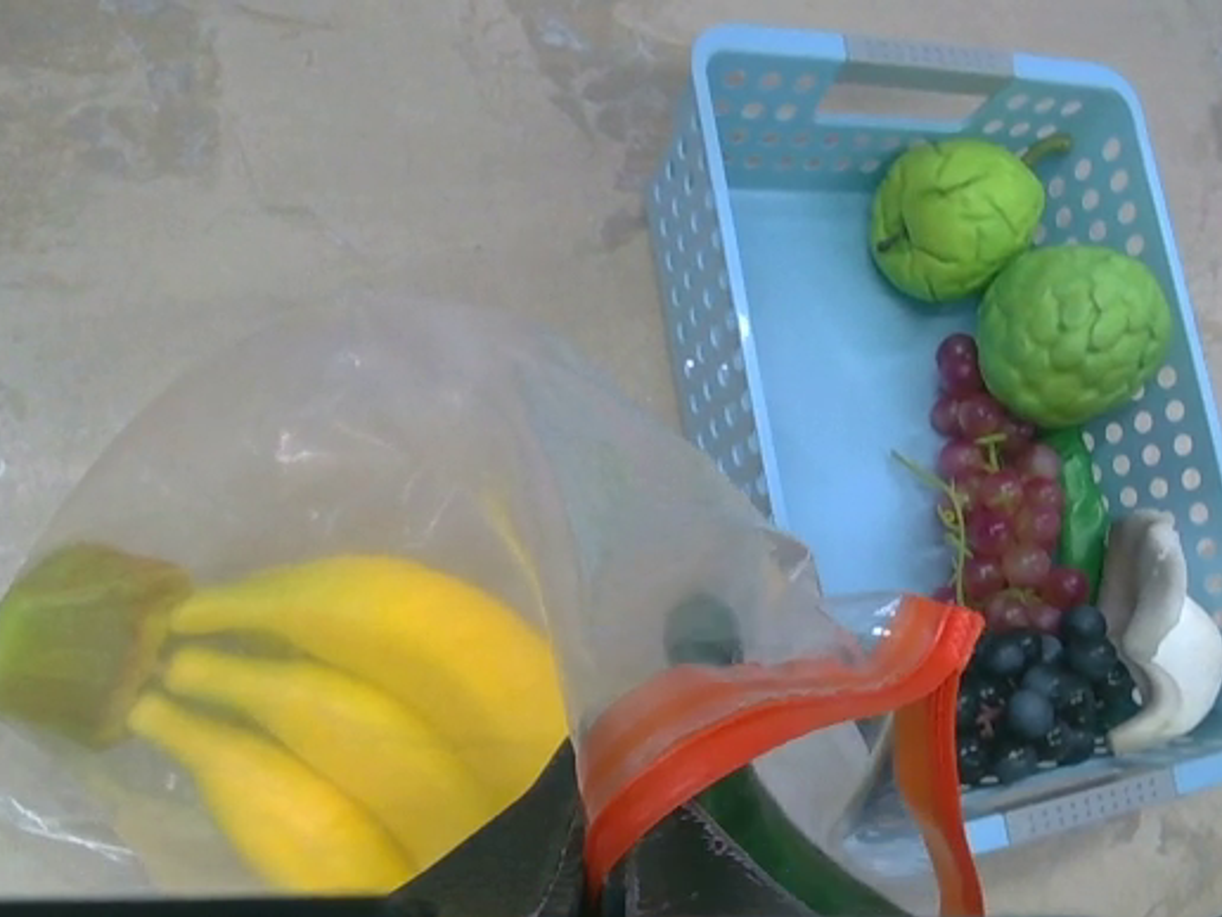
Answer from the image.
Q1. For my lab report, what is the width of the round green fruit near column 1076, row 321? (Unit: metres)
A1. Something like 0.071 metres.

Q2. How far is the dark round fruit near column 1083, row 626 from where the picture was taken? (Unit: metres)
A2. The dark round fruit near column 1083, row 626 sits about 0.371 metres away.

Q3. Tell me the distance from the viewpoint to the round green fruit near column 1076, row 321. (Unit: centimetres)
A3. The depth is 35.5 centimetres.

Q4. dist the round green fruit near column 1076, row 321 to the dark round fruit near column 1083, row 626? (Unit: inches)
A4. Estimated: 4.8 inches.

